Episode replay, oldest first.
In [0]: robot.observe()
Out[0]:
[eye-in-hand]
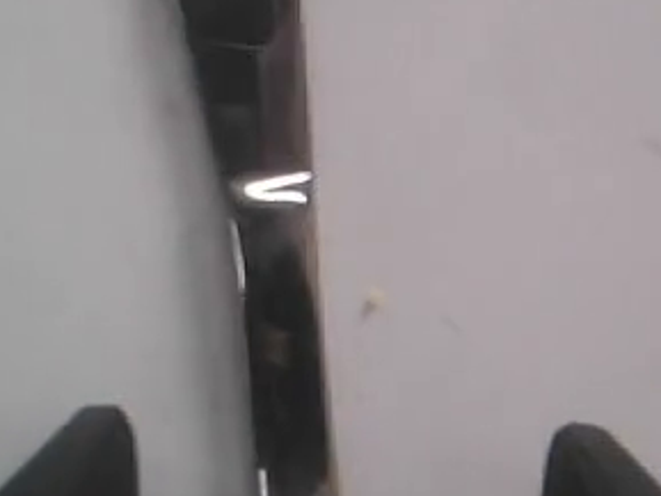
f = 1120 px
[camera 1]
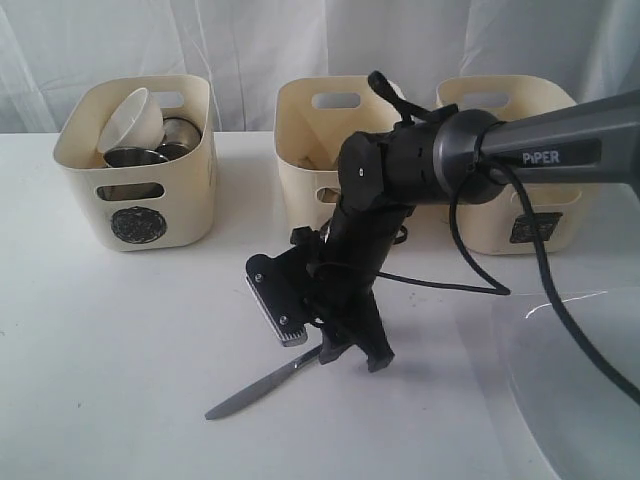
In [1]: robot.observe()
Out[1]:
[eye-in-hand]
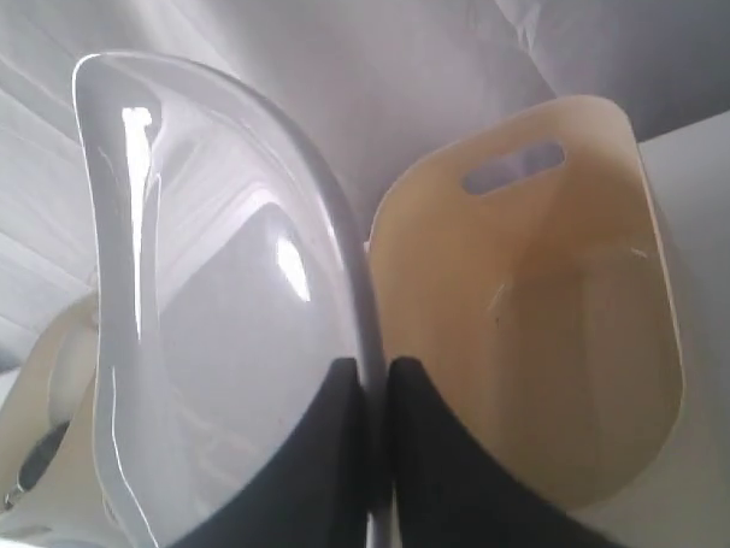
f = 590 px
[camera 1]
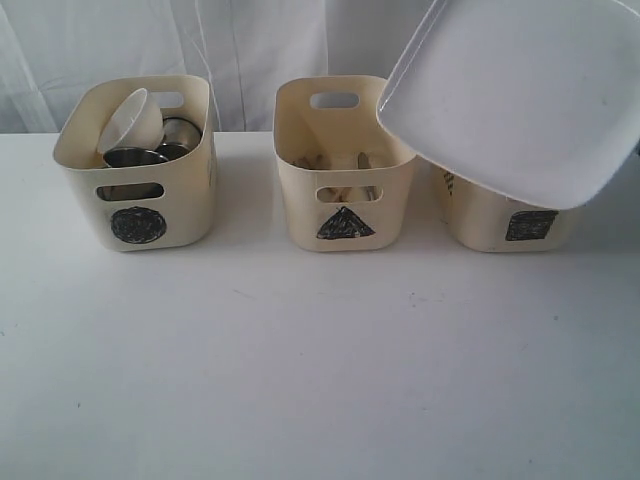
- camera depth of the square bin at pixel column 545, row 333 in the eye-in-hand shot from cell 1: 47 centimetres
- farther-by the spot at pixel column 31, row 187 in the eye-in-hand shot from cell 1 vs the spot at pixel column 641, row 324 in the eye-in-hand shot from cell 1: 37 centimetres
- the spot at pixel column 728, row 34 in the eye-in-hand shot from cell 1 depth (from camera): 51 centimetres
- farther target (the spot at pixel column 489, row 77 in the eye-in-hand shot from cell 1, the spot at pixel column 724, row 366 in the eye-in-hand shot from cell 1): the spot at pixel column 489, row 77 in the eye-in-hand shot from cell 1
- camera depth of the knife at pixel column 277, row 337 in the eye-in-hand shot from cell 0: 15 centimetres
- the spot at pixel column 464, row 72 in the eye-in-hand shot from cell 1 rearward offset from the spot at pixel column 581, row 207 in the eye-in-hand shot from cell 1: 11 centimetres
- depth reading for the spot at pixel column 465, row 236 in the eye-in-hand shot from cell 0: 15 centimetres
